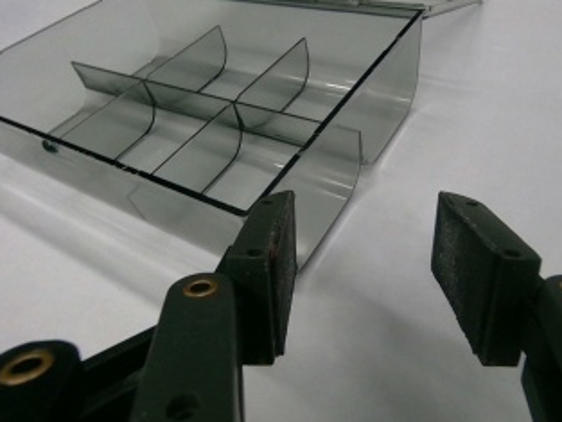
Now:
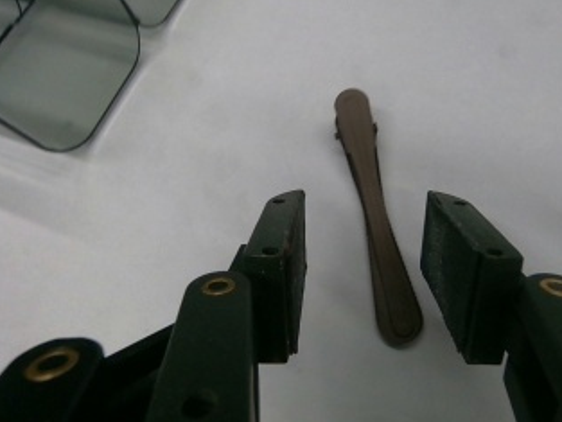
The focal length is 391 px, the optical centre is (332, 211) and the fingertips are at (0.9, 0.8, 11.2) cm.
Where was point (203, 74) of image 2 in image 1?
[420, 215]
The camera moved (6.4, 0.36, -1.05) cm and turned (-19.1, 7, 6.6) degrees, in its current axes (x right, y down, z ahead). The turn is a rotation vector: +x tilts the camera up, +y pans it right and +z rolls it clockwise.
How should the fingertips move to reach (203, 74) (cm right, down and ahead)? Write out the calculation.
Same point in image 1: (420, 215)
Lens distortion: small
With the camera's turn undone = (420, 215) rotated by (19.1, -7, -6.6) degrees = (366, 73)
Parallax in x = 366 − 203 = 163 px
Pixels from centre = 366 − 332 = 34 px
Depth = (focal length × move right − pixels from centre × move ahead) / parallax = (391 × 6.4 − 34 × (-1.05)) / 163 = (2502.4 − (-35.7)) / 163 = 2538.1 / 163 = 15.6 cm
Right of the camera = (x − centre x) × depth / focal length = (203 − 332) × 15.6 / 391 = -5.1 cm
Down from the camera = (y − centre y) × depth / focal length = (74 − 211) × 15.6 / 391 = -5.5 cm
From the fingertips = (right, down, depth) − fingertips = (-5.1, -5.5, 15.6) − (0.9, 0.8, 11.2) = (-6.0, -6.3, 4.4) cm
Is that point where the fingertips would close? no
